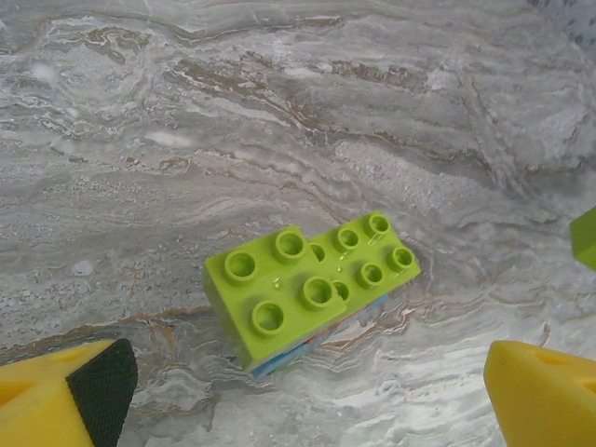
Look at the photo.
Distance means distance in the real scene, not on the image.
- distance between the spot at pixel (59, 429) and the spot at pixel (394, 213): 265 mm
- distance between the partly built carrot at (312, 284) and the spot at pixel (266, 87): 275 mm
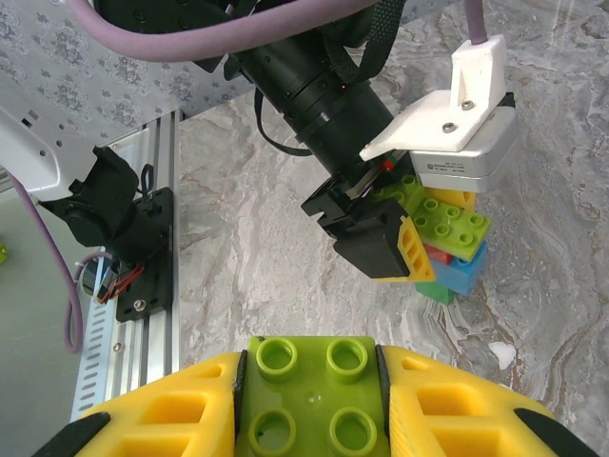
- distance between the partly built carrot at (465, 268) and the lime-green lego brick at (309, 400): 210 mm
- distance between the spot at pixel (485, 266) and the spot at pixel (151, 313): 362 mm
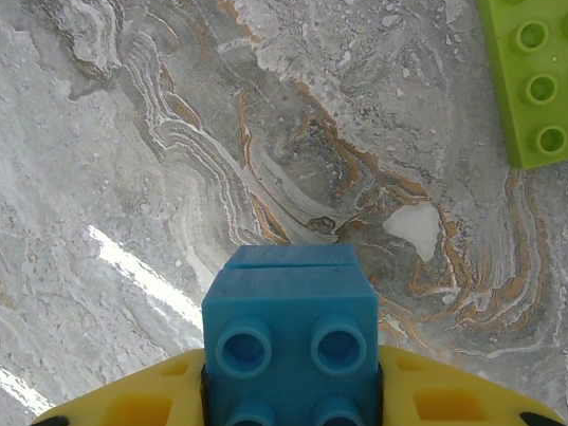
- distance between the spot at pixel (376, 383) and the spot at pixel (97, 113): 134 mm
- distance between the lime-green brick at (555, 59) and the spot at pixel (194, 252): 138 mm
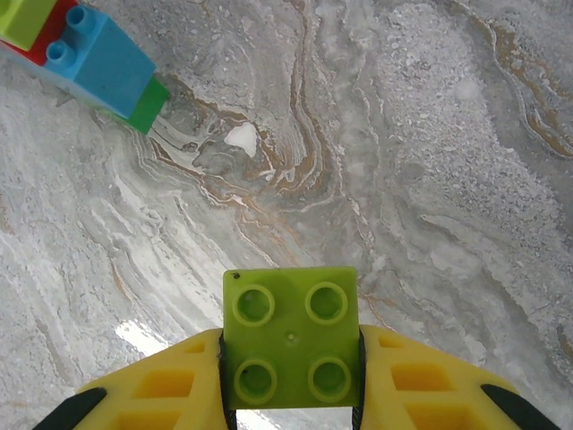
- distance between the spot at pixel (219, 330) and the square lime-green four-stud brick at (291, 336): 21 mm
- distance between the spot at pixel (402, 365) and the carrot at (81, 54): 161 mm
